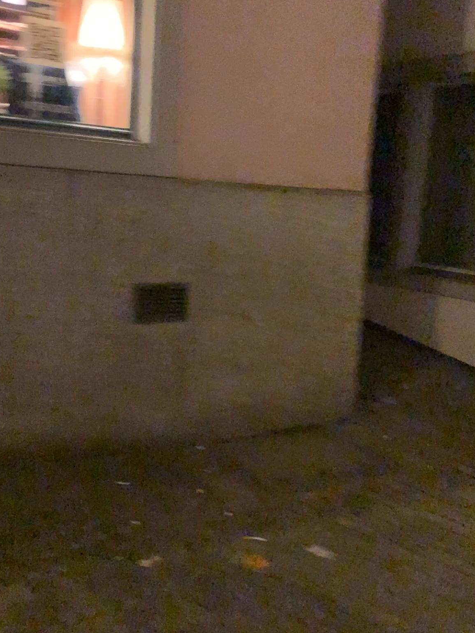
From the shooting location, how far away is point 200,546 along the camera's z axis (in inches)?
99.9

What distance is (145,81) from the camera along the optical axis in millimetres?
3235

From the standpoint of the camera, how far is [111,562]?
236 cm

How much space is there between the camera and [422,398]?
178 inches

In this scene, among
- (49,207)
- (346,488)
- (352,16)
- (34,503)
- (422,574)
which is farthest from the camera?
(352,16)

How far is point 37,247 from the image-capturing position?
2922 millimetres

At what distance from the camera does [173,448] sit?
3409 millimetres

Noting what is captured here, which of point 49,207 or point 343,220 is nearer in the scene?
point 49,207

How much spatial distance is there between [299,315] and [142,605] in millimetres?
1927

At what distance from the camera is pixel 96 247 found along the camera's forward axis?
3.06m

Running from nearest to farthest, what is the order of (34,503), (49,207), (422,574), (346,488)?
1. (422,574)
2. (34,503)
3. (49,207)
4. (346,488)

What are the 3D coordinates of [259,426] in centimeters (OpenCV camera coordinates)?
(12, 61, 370)

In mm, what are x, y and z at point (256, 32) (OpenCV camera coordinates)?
(97, -1459, 3292)

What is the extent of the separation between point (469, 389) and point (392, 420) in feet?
3.25

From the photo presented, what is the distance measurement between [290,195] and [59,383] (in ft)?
5.09

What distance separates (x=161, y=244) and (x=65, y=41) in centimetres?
107

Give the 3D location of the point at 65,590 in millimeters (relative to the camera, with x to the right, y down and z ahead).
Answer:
(-552, 877, 2175)

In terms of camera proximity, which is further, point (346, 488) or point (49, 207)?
point (346, 488)

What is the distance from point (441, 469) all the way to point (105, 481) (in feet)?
5.81

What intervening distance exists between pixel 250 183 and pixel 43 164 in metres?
1.07

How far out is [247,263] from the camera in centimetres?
348

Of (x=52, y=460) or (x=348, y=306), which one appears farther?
(x=348, y=306)

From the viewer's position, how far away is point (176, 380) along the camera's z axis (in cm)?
339
